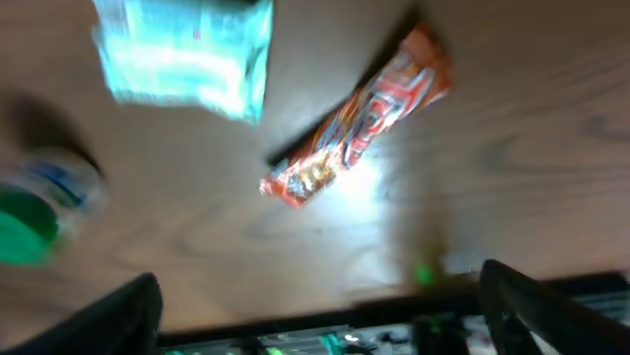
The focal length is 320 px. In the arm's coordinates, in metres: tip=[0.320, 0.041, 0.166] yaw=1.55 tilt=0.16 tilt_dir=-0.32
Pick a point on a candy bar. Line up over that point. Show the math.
Candy bar: pixel (359, 118)
Going straight down, the gripper lands at: (324, 93)
Offset right in the image: about 0.026 m
Offset up in the image: about -0.011 m
Image right, in the arm's axes = (cos(yaw), sin(yaw)) = (cos(1.55), sin(1.55)) = (0.021, 1.000)
Image up, in the arm's axes = (-sin(yaw), cos(yaw)) = (-1.000, 0.021)
Move = offset right * image right + offset up * image up = 0.026 * (0.021, 1.000) + (-0.011) * (-1.000, 0.021) = (0.012, 0.026) m
New position = tip + move = (0.320, 0.041) + (0.012, 0.026) = (0.332, 0.067) m
Distance to move = sqrt(0.012^2 + 0.026^2) = 0.029 m
Lined up already (within 0.02 m)? 0.029 >= 0.02, so no
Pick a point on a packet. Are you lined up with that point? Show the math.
Packet: pixel (188, 53)
Going straight down, the gripper lands at: (324, 93)
Offset right in the image: about -0.088 m
Offset up in the image: about 0.035 m
Image right, in the arm's axes = (cos(yaw), sin(yaw)) = (cos(1.55), sin(1.55)) = (0.021, 1.000)
Image up, in the arm's axes = (-sin(yaw), cos(yaw)) = (-1.000, 0.021)
Move = offset right * image right + offset up * image up = -0.088 * (0.021, 1.000) + 0.035 * (-1.000, 0.021) = (-0.037, -0.087) m
New position = tip + move = (0.320, 0.041) + (-0.037, -0.087) = (0.283, -0.046) m
Distance to move = sqrt((-0.037)^2 + (-0.087)^2) = 0.095 m
Lined up (within 0.02 m)? 0.095 >= 0.02, so no
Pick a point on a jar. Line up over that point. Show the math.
Jar: pixel (25, 222)
Going straight down, the gripper lands at: (324, 93)
Offset right in the image: about -0.219 m
Offset up in the image: about -0.077 m
Image right, in the arm's axes = (cos(yaw), sin(yaw)) = (cos(1.55), sin(1.55)) = (0.021, 1.000)
Image up, in the arm's axes = (-sin(yaw), cos(yaw)) = (-1.000, 0.021)
Move = offset right * image right + offset up * image up = -0.219 * (0.021, 1.000) + (-0.077) * (-1.000, 0.021) = (0.072, -0.221) m
New position = tip + move = (0.320, 0.041) + (0.072, -0.221) = (0.392, -0.180) m
Distance to move = sqrt(0.072^2 + (-0.221)^2) = 0.232 m
Lined up already (within 0.02 m)? 0.232 >= 0.02, so no
